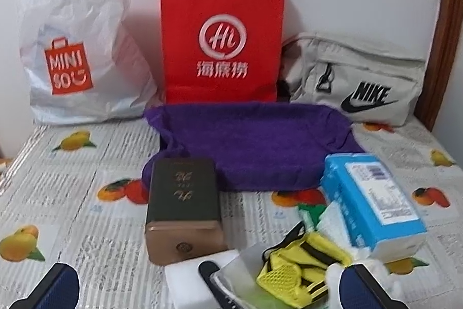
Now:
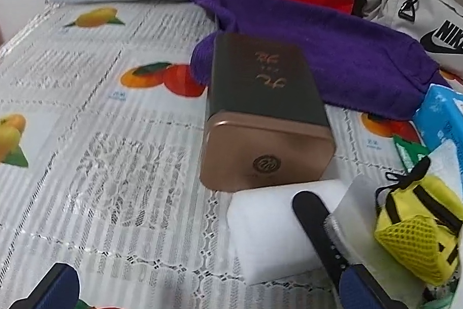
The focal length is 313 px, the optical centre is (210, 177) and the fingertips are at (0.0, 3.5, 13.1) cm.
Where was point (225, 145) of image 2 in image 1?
[156, 240]
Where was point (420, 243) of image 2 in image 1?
[284, 282]
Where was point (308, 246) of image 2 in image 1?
[211, 293]
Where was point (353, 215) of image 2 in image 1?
[238, 271]
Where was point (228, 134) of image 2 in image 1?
[156, 235]
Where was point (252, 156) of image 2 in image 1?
[174, 244]
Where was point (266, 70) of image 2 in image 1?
[181, 187]
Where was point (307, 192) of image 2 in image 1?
[208, 261]
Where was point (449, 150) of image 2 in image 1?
[334, 209]
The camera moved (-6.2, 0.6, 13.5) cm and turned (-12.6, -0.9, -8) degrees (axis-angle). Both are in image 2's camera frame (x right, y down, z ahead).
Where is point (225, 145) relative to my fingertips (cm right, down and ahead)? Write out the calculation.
Same point in image 1: (156, 240)
Lens distortion: small
Corrected for the turn = (156, 240) rotated by (12.6, 0.9, 8) degrees = (159, 163)
Disparity in x = 159 - 225 = -66 px
Pixels from centre = 159 - 210 = -51 px
Depth = (focal length * move right - pixels from centre * move ahead) / disparity = (313 * (-6.2) - (-51) * 13.5) / (-66) = (-1940.6 - (-688.5)) / (-66) = -1252.1 / (-66) = 19.0 cm
Right of the camera = (x - centre x) * depth / focal length = (225 - 210) * 19.0 / 313 = 0.9 cm
Down from the camera = (y - centre y) * depth / focal length = (145 - 177) * 19.0 / 313 = -1.9 cm
Offset = (right, down, depth) - fingertips = (0.9, -1.9, 19.0) - (0.0, 3.5, 13.1) = (0.9, -5.4, 5.9) cm
Between the fingers? no
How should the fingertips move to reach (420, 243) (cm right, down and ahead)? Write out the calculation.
Same point in image 1: (284, 282)
Lens distortion: too large to triangulate
Depth ≈ 15.3 cm
Right of the camera ≈ 12.6 cm
Down from the camera ≈ 3.9 cm
Offset = (right, down, depth) - fingertips = (12.6, 3.9, 15.3) - (0.0, 3.5, 13.1) = (12.6, 0.4, 2.2) cm
Between the fingers? no
